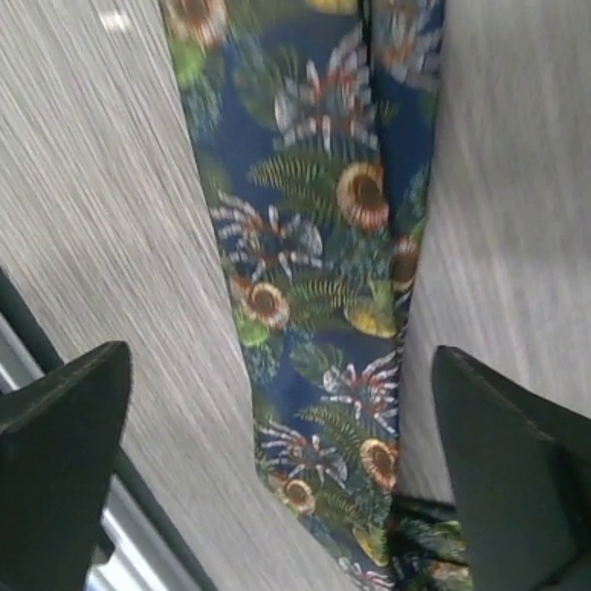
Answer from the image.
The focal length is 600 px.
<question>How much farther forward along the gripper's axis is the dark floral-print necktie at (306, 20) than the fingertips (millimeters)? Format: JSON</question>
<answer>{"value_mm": 66}</answer>
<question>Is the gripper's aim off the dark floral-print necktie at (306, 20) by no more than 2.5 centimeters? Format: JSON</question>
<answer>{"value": false}</answer>
